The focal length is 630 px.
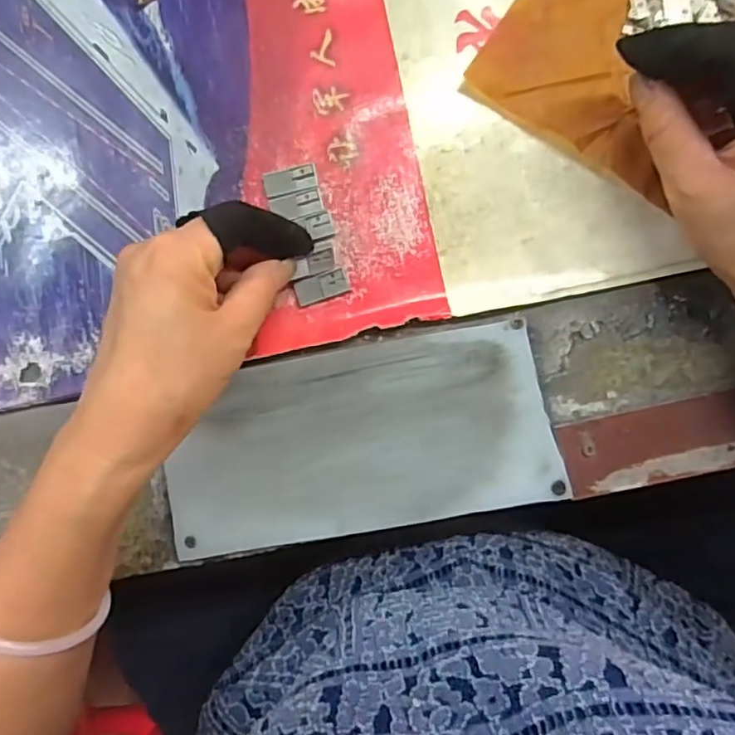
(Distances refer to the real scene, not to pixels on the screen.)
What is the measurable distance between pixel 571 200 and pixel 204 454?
23.0cm

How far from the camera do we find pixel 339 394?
328 millimetres

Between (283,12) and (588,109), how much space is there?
0.166 meters

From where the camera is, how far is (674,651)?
1.183 feet

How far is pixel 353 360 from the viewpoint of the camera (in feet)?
1.071

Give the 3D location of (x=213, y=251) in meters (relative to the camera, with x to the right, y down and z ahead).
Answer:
(-0.065, -0.049, 0.256)

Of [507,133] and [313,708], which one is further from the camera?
[507,133]

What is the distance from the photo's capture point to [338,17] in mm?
318

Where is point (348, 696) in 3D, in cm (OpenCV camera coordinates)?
(-0.9, 13.3, 26.7)

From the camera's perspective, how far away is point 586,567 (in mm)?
388

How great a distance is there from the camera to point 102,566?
27.0 centimetres

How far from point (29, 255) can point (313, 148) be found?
16.7 centimetres

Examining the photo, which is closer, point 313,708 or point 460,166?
point 313,708

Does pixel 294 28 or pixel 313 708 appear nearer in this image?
pixel 313 708

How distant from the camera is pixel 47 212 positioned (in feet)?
1.071

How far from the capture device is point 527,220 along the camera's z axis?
0.325 metres

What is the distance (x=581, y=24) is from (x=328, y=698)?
1.105 feet

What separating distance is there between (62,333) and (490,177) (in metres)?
0.244

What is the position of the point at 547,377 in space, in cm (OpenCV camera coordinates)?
(9.1, 0.4, 33.2)

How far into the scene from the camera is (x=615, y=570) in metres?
0.409

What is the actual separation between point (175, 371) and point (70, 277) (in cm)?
13.1
